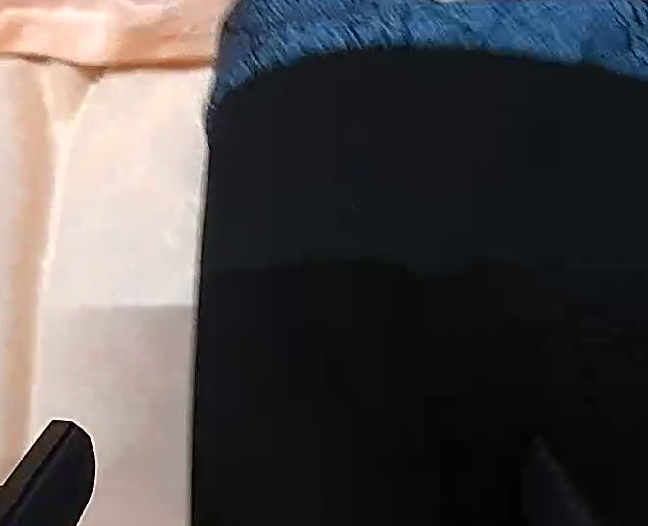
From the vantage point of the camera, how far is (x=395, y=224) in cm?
13.1

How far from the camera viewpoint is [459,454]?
11.8 centimetres

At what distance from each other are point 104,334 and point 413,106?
13.4 cm

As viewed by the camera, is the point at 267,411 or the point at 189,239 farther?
the point at 189,239

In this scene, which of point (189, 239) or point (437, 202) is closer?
point (437, 202)

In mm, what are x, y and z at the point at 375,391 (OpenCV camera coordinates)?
(11, 27, 123)

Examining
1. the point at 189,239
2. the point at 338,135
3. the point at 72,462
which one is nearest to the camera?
the point at 72,462

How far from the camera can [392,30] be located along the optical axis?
0.145 m

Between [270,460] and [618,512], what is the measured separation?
70 millimetres

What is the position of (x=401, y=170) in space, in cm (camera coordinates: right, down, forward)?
(1.8, -2.1, 13.4)

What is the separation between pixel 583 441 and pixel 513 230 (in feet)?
0.164

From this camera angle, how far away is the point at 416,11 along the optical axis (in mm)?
148

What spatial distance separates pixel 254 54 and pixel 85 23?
109 mm

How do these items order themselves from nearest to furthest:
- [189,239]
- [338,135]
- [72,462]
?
[72,462] → [338,135] → [189,239]

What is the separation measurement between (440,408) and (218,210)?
0.069 meters

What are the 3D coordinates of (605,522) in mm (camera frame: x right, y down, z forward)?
(44, 40, 81)

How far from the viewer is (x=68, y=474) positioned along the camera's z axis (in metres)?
0.096

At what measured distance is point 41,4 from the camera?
212 millimetres

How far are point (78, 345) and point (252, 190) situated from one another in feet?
0.350

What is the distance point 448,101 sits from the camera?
13.9 centimetres

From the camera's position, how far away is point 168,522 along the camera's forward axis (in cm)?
18.2

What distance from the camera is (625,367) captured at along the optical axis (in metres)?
0.124
